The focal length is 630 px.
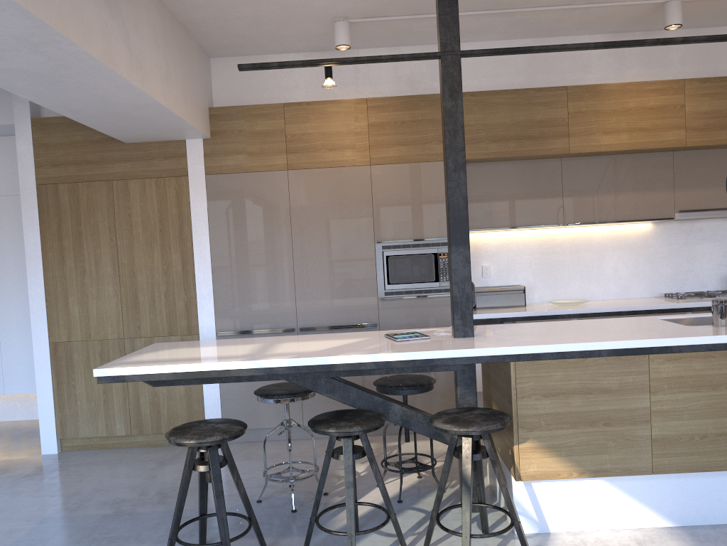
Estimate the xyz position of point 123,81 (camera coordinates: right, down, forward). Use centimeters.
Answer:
(-115, -97, 303)

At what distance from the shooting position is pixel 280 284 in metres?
4.61

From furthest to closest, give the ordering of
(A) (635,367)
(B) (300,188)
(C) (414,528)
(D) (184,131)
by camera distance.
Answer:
(B) (300,188), (D) (184,131), (C) (414,528), (A) (635,367)

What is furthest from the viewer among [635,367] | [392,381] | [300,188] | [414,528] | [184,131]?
[300,188]

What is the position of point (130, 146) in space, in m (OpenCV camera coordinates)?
(-1.69, -0.99, 4.57)

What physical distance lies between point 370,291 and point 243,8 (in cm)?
205

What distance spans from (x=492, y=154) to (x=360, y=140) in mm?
958

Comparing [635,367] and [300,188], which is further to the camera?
[300,188]

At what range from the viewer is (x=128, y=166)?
458cm

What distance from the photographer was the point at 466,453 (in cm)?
267

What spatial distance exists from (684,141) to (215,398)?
387 centimetres

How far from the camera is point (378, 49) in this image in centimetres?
466

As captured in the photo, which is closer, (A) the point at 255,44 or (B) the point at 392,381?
(B) the point at 392,381

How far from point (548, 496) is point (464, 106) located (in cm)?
276

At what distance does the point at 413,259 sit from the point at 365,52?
1.57m

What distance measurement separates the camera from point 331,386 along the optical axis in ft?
10.6

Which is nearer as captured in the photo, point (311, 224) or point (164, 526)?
point (164, 526)

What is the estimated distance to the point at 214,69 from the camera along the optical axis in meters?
4.68

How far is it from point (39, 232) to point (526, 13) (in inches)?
147

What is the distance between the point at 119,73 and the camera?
2.91 meters

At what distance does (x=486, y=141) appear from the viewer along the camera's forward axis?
4.53 meters

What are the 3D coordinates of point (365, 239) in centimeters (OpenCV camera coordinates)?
(1, -32, 458)

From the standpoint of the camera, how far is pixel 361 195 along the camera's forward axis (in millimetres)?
4566
